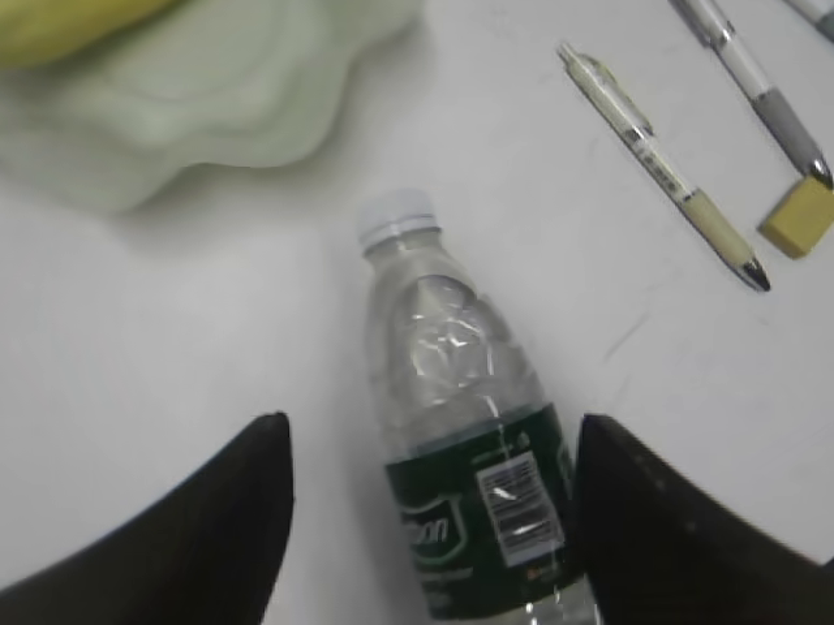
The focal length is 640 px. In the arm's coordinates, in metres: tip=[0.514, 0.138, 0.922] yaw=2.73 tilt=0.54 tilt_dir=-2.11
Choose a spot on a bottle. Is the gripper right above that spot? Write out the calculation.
Bottle: pixel (476, 452)
Where the gripper would land: (400, 428)
Error right in the picture ≈ 0.024 m
Error up in the picture ≈ -0.007 m
Picture right, in the arm's axes = (cos(yaw), sin(yaw)) = (cos(2.73), sin(2.73)) = (-0.916, 0.400)
Picture up, in the arm's axes = (-sin(yaw), cos(yaw)) = (-0.400, -0.916)
Move = error right × picture right + error up × picture up = 0.024 × (-0.916, 0.400) + (-0.007) × (-0.400, -0.916) = (-0.019, 0.016) m
Goal = tip + move = (0.514, 0.138) + (-0.019, 0.016) = (0.495, 0.154) m
Distance to move = √((-0.019)² + 0.016²) = 0.025 m
Lined up (within 0.02 m)? 0.025 ≥ 0.02, so no
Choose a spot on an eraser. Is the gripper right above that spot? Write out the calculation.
Eraser: pixel (800, 220)
Where the gripper would land: (400, 428)
Error right in the picture ≈ 0.181 m
Error up in the picture ≈ 0.091 m
Picture right, in the arm's axes = (cos(yaw), sin(yaw)) = (cos(2.73), sin(2.73)) = (-0.916, 0.400)
Picture up, in the arm's axes = (-sin(yaw), cos(yaw)) = (-0.400, -0.916)
Move = error right × picture right + error up × picture up = 0.181 × (-0.916, 0.400) + 0.091 × (-0.400, -0.916) = (-0.202, -0.011) m
Goal = tip + move = (0.514, 0.138) + (-0.202, -0.011) = (0.312, 0.127) m
Distance to move = √((-0.202)² + (-0.011)²) = 0.202 m
Lined up (within 0.02 m)? 0.202 ≥ 0.02, so no
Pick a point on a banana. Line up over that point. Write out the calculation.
Banana: pixel (42, 31)
Where the gripper would land: (400, 428)
Error right in the picture ≈ -0.140 m
Error up in the picture ≈ 0.151 m
Picture right, in the arm's axes = (cos(yaw), sin(yaw)) = (cos(2.73), sin(2.73)) = (-0.916, 0.400)
Picture up, in the arm's axes = (-sin(yaw), cos(yaw)) = (-0.400, -0.916)
Move = error right × picture right + error up × picture up = -0.140 × (-0.916, 0.400) + 0.151 × (-0.400, -0.916) = (0.068, -0.194) m
Goal = tip + move = (0.514, 0.138) + (0.068, -0.194) = (0.582, -0.056) m
Distance to move = √(0.068² + (-0.194)²) = 0.206 m
Lined up to begin with (within 0.02 m)? 0.206 ≥ 0.02, so no
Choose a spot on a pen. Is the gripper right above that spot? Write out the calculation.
Pen: pixel (592, 77)
Where the gripper would land: (400, 428)
Error right in the picture ≈ 0.089 m
Error up in the picture ≈ 0.160 m
Picture right, in the arm's axes = (cos(yaw), sin(yaw)) = (cos(2.73), sin(2.73)) = (-0.916, 0.400)
Picture up, in the arm's axes = (-sin(yaw), cos(yaw)) = (-0.400, -0.916)
Move = error right × picture right + error up × picture up = 0.089 × (-0.916, 0.400) + 0.160 × (-0.400, -0.916) = (-0.146, -0.111) m
Goal = tip + move = (0.514, 0.138) + (-0.146, -0.111) = (0.368, 0.027) m
Distance to move = √((-0.146)² + (-0.111)²) = 0.183 m
Lined up (within 0.02 m)? 0.183 ≥ 0.02, so no
